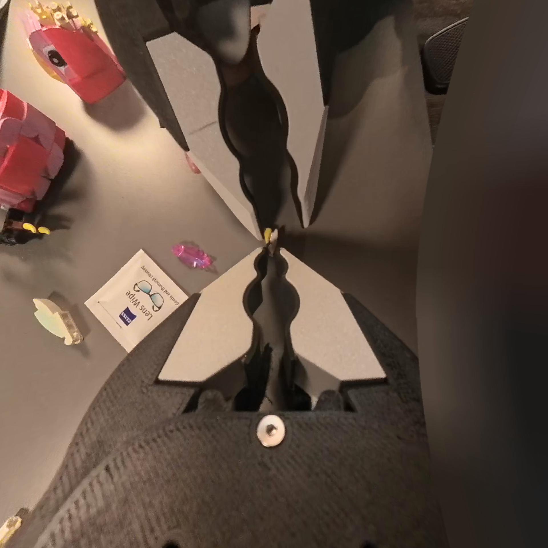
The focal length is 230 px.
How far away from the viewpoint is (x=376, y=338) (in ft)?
0.251

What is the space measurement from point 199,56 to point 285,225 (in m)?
0.093

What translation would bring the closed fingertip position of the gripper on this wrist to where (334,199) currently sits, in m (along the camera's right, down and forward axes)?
(0.041, -0.036, 0.007)

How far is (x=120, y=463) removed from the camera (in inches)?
1.78

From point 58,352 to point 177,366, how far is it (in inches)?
5.46

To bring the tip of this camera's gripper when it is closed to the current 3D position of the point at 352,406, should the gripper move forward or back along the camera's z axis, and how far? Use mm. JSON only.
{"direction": "back", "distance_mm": 93}

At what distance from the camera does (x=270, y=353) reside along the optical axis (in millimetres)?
145

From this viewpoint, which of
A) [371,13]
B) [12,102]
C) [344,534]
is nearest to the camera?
[344,534]

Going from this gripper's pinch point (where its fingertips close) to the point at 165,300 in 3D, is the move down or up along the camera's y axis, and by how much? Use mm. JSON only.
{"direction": "down", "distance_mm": 33}

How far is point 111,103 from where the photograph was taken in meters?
0.176

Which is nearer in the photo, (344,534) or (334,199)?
(344,534)

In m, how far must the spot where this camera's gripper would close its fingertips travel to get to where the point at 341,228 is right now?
0.048

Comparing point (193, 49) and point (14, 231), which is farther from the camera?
point (14, 231)

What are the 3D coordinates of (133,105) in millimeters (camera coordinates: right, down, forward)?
(-107, -128, 175)

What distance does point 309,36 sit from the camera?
9.7 centimetres

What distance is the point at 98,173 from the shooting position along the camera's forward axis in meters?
0.167

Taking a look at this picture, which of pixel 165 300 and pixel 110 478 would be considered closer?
pixel 110 478

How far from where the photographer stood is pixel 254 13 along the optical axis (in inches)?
7.11

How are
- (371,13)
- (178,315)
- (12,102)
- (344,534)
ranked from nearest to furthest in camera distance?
(344,534)
(178,315)
(12,102)
(371,13)

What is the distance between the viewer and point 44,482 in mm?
136

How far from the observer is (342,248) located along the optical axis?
0.506 feet

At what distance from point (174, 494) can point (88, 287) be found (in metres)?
0.158

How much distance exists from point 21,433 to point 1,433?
0.013m

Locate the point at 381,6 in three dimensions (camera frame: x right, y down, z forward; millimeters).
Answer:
(86, -212, 183)

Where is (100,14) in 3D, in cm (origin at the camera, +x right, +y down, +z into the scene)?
(-6.7, -10.0, 8.9)

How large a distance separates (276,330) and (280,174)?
0.108 meters

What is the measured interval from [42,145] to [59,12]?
0.078 meters
